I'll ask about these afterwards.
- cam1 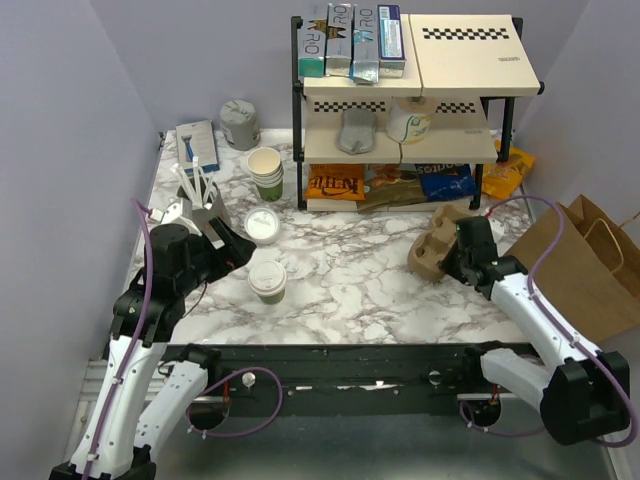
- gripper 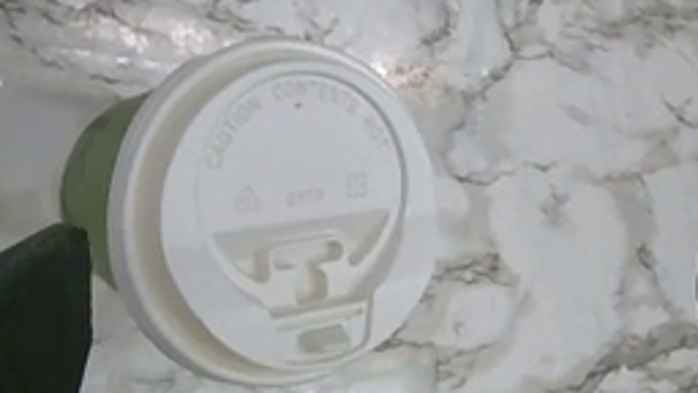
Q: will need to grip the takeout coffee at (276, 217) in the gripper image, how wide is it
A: 3.3 in
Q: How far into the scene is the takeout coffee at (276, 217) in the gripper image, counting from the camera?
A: 10.4 in
